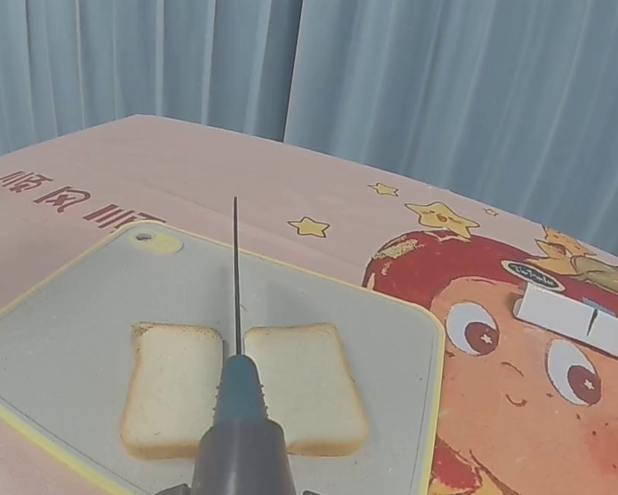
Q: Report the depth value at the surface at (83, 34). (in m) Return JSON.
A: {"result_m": 1.225}
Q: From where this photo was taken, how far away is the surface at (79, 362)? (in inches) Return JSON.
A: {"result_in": 7.1}
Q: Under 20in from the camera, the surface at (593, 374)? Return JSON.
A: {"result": true}
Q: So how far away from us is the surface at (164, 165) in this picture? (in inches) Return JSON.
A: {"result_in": 17.7}
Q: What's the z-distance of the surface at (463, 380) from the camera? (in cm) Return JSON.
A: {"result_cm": 22.8}
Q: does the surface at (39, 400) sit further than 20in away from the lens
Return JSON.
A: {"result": false}
